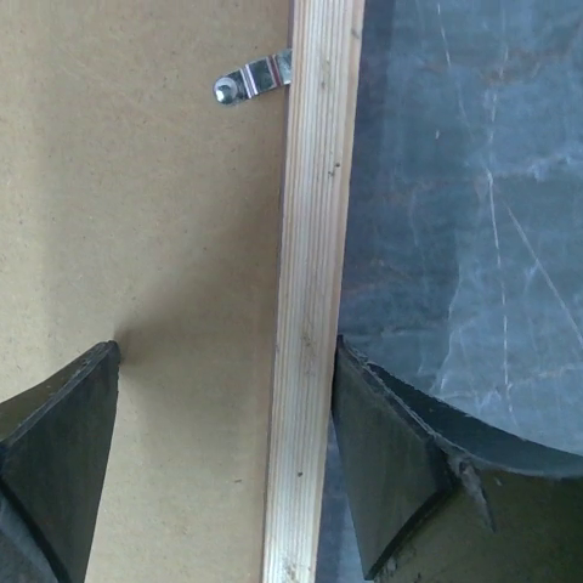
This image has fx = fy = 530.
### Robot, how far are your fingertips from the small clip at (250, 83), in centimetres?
7.3 centimetres

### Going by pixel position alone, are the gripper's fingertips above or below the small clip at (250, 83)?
below

